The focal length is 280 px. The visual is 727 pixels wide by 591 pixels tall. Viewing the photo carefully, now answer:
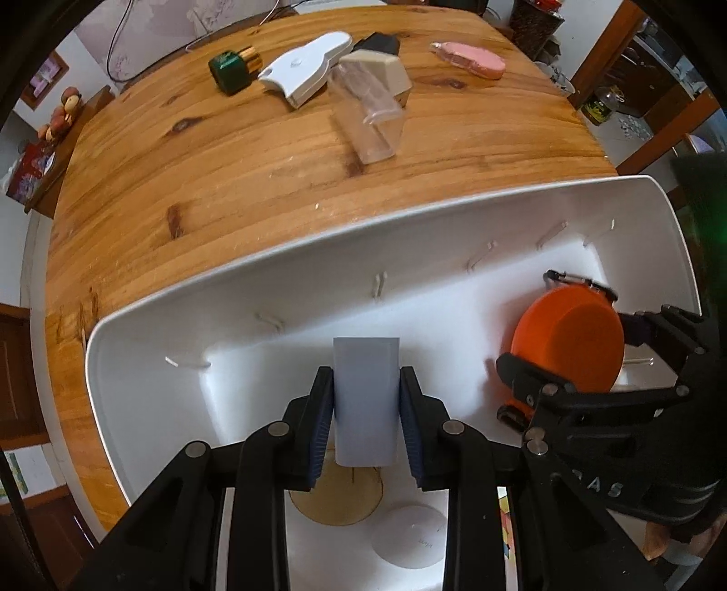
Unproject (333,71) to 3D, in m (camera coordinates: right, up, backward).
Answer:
(-0.020, 0.150, -0.133)

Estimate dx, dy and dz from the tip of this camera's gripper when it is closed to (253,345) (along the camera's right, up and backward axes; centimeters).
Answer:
(-6.2, 1.2, -1.6)

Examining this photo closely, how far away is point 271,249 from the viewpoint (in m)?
0.069

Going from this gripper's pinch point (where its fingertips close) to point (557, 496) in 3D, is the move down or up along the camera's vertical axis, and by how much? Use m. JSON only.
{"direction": "down", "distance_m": 0.018}

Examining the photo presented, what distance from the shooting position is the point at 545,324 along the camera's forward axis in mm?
120

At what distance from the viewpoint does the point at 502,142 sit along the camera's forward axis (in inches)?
6.84

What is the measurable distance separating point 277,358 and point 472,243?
0.115m

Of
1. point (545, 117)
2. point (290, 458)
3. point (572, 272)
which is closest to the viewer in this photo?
point (290, 458)

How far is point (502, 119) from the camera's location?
0.586 feet

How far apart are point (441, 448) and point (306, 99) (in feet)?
0.790

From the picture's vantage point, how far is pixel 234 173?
6.49 inches

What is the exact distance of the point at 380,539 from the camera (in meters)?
0.129

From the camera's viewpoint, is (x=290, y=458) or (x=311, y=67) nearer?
(x=290, y=458)

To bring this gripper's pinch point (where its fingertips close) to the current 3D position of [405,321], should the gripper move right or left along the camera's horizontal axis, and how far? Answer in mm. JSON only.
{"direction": "right", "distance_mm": 23}

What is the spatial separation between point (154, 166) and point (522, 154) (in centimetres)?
30.7

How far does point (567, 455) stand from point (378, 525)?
12.5 cm

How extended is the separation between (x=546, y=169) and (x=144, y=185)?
0.333 m

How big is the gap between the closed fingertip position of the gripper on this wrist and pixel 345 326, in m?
0.032

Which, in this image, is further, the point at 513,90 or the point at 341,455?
the point at 513,90

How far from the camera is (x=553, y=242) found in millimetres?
155

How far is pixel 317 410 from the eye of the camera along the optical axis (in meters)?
0.088

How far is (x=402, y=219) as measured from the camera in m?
0.073

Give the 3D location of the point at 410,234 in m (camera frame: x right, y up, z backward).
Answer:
(0.014, 0.022, -0.085)

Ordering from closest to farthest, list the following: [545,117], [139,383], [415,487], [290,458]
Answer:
[290,458], [139,383], [415,487], [545,117]

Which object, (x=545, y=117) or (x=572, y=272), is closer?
(x=572, y=272)

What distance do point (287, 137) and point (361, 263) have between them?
13.8 centimetres

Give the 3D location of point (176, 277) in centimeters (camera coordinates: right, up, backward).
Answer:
(-12.5, 1.8, -15.4)
